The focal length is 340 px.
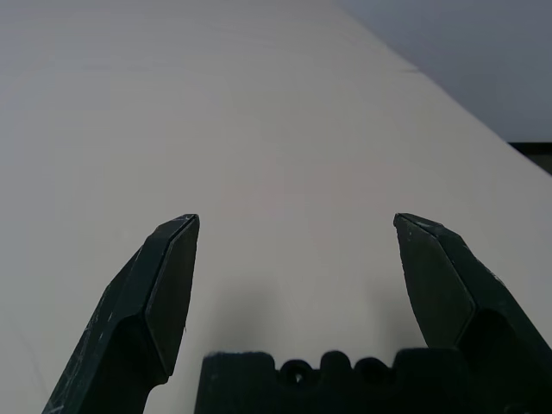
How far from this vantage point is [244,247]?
0.193 m

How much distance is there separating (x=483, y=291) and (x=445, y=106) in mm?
364

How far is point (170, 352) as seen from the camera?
8.9cm

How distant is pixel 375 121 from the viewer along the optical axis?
1.098 feet

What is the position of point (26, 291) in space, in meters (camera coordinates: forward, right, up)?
(0.162, -0.117, -0.041)

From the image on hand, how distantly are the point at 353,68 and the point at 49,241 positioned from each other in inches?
16.24

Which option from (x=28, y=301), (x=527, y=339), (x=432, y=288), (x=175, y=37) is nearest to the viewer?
(x=527, y=339)

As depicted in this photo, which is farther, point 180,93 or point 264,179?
point 180,93

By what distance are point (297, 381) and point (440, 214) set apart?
0.663 ft

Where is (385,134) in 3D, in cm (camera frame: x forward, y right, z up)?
(31.4, 10.7, 6.7)

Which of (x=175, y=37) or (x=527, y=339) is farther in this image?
(x=175, y=37)

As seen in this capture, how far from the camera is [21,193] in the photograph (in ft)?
0.714

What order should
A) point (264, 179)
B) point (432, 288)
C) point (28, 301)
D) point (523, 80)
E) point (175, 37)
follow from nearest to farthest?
point (432, 288) < point (28, 301) < point (264, 179) < point (175, 37) < point (523, 80)

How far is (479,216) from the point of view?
229 millimetres

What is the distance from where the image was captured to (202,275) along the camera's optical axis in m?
0.176

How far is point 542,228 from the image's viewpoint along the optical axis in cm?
22.5

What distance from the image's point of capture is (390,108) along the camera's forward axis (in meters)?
0.363

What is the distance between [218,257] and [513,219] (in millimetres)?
200

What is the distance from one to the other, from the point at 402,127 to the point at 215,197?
207mm

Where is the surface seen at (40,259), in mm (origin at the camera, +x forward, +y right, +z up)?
(178, -121, -28)

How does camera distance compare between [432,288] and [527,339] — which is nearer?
[527,339]

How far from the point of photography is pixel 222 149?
0.274 metres

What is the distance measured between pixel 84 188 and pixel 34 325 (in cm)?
10.2
